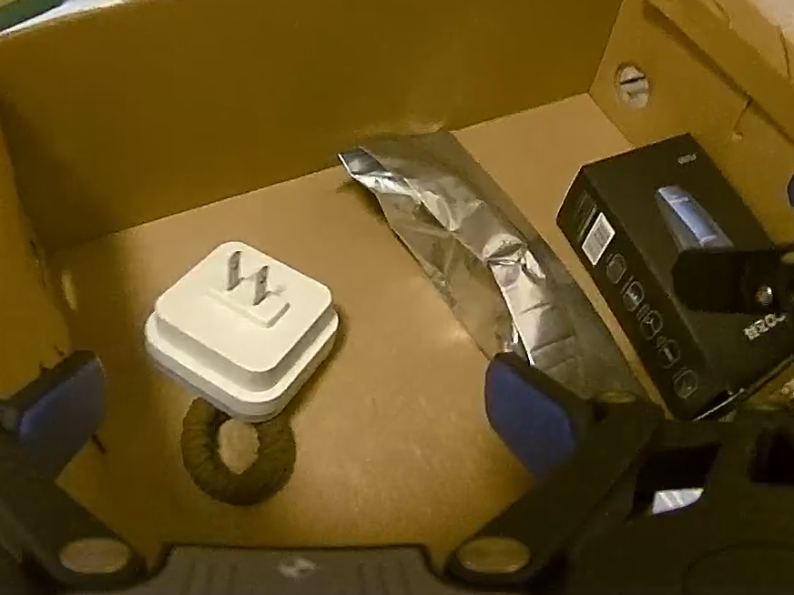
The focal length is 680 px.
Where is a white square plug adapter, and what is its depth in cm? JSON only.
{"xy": [242, 330], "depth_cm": 25.0}
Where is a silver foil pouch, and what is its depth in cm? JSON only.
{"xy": [495, 272], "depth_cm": 24.6}
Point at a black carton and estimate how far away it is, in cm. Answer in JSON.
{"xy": [652, 203], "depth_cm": 28.3}
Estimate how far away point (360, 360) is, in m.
0.285
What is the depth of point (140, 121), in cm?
27.4
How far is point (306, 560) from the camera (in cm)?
6.0
